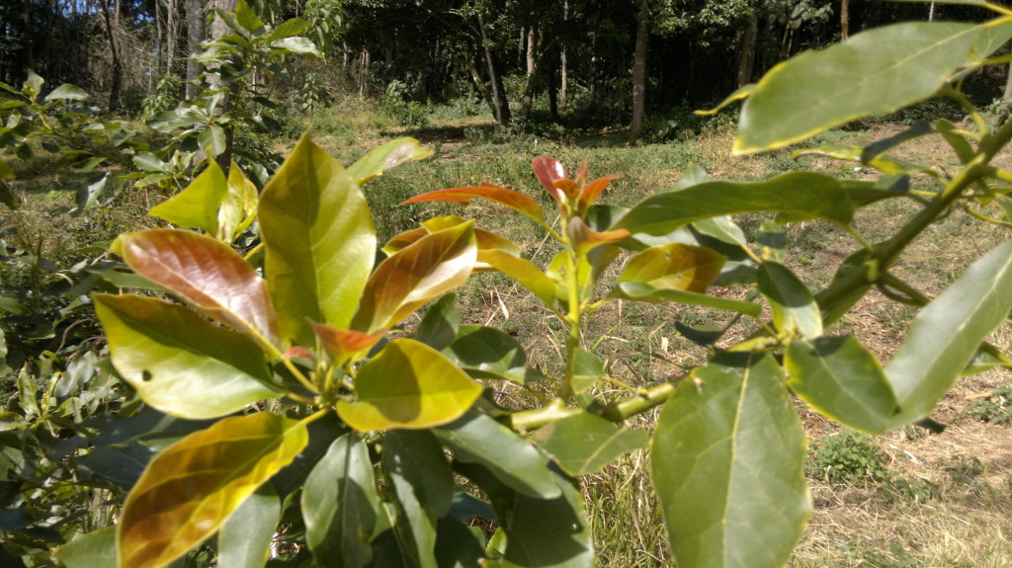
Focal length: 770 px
How far does the camera sit from the grass clump at [849, 460]?
approximately 3.53 m
Does the grass clump at [849, 460] have a width larger than 0.18 m? Write 1 for yes and 0 for no.
1
